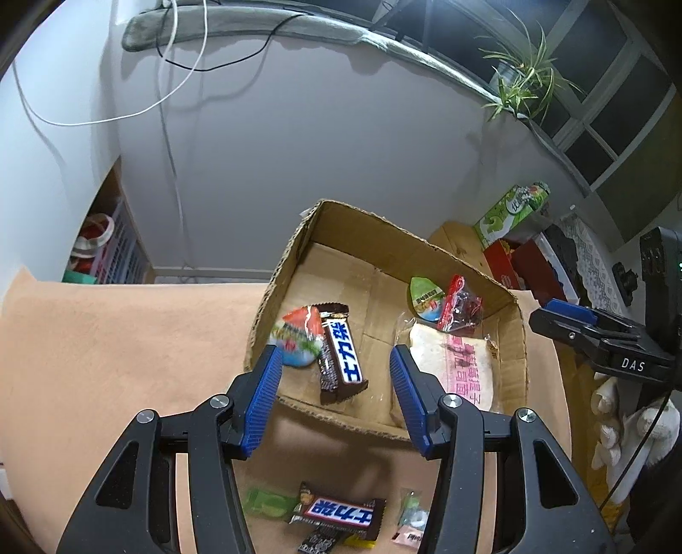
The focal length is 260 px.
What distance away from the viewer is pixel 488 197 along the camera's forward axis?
0.73 metres

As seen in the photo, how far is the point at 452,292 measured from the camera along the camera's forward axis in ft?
0.77

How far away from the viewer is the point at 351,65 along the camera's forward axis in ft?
1.16

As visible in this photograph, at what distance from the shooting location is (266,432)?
17.4 centimetres

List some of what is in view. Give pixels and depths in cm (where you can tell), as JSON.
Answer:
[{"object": "wrapped bread slice", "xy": [458, 362], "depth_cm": 21.4}, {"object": "brown chocolate bar", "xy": [341, 356], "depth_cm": 19.4}, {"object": "green packet", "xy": [267, 503]}, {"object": "open cardboard box", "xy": [386, 232], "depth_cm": 23.9}, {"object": "red-edged clear packet", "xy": [460, 305]}, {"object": "green-topped cup", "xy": [426, 296], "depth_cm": 26.0}]

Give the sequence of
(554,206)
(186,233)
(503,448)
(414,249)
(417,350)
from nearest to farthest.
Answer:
(503,448), (417,350), (414,249), (186,233), (554,206)

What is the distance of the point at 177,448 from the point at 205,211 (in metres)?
0.69

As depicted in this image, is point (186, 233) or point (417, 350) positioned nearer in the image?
point (417, 350)

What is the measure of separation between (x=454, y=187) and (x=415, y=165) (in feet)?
0.56

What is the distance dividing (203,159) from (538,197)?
95.6cm

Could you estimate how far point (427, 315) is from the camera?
0.25 meters

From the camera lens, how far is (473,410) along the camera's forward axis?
2.68 inches

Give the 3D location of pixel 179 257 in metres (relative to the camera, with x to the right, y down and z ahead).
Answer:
(-0.535, -0.088, 0.772)

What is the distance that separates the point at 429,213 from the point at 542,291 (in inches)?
17.96

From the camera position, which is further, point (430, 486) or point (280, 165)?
point (280, 165)

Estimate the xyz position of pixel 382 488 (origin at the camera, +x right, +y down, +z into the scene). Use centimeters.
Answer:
(4.0, 18.1, 17.6)

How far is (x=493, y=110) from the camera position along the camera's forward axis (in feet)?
1.42

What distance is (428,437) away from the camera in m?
0.07
